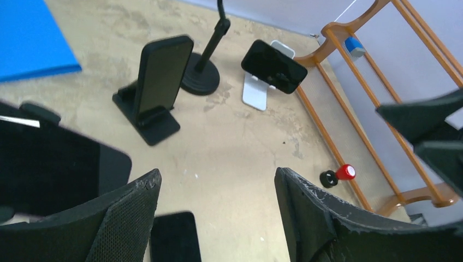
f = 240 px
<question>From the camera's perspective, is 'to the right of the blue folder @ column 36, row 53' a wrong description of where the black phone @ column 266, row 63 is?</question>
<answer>no</answer>
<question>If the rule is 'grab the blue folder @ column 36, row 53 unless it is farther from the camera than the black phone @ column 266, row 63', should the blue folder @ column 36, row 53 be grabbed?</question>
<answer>yes</answer>
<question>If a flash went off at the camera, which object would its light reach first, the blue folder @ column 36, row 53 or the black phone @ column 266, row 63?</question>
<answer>the blue folder</answer>
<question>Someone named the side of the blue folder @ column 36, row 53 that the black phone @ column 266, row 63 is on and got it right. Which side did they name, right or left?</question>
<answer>right</answer>
